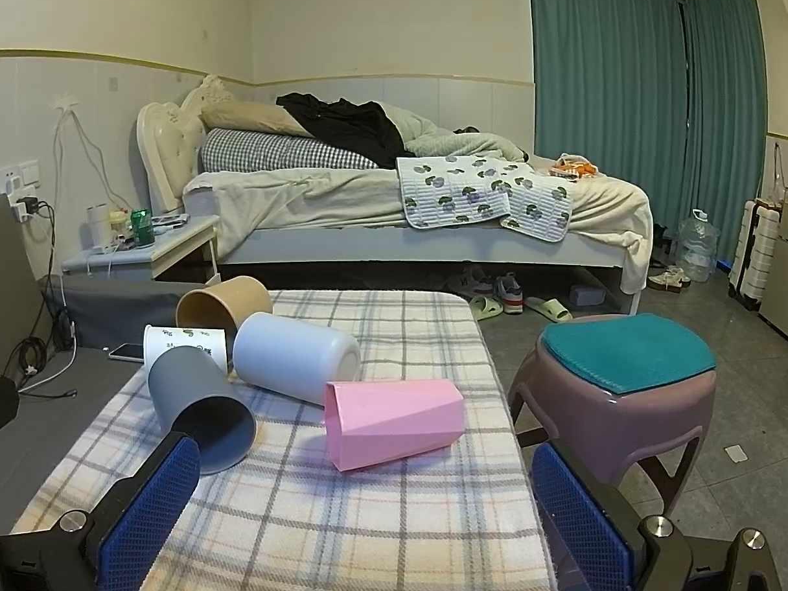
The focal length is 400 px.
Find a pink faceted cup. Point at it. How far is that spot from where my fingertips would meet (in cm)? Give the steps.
Where the fingertips would meet: pixel (370, 432), depth ≈ 12.9 cm
Pink faceted cup: pixel (394, 422), depth ≈ 26.5 cm
Ahead = object depth − fingertip depth = 26.5 − 12.9 = 13.6 cm
Right of the fingertips ≈ 1.8 cm
Down from the fingertips ≈ 3.1 cm
Straight-line distance = √(ahead² + right² + down²) = √(13.6² + 1.8² + 3.1²) = 14.1 cm
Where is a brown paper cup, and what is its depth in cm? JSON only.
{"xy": [223, 302], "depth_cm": 38.8}
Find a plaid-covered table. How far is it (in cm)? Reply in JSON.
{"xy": [336, 567], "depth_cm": 21.0}
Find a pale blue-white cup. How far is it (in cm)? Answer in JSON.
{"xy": [297, 357], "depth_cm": 33.3}
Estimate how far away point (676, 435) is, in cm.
41.3
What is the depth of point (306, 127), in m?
1.576
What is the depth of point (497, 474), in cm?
27.3
